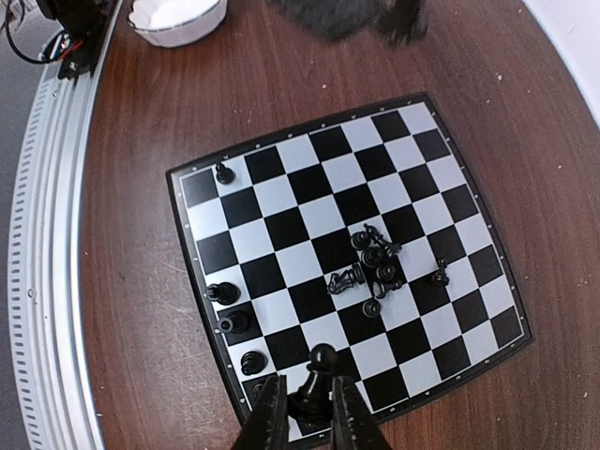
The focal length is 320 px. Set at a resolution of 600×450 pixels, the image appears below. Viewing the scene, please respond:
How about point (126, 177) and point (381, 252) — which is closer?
point (381, 252)

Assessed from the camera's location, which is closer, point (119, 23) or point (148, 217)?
point (148, 217)

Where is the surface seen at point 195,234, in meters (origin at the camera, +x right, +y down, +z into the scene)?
(-0.096, 0.011, 0.268)

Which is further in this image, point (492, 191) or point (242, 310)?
point (492, 191)

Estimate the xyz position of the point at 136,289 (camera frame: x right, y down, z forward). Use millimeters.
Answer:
(-161, 64, 272)

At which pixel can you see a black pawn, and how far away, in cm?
(321, 375), 8.8 cm

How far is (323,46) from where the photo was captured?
13.38 inches

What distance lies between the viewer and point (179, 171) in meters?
0.284

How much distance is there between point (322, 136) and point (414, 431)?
0.291 m

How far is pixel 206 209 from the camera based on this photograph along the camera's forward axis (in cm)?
27.4

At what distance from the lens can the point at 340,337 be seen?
0.807 feet

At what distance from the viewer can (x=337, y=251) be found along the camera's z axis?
0.264 m

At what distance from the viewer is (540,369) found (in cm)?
24.6

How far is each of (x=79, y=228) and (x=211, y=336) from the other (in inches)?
7.62

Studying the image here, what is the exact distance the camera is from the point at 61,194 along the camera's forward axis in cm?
29.6

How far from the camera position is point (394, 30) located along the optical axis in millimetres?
91

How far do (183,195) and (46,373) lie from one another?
0.263m

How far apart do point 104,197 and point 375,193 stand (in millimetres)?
278
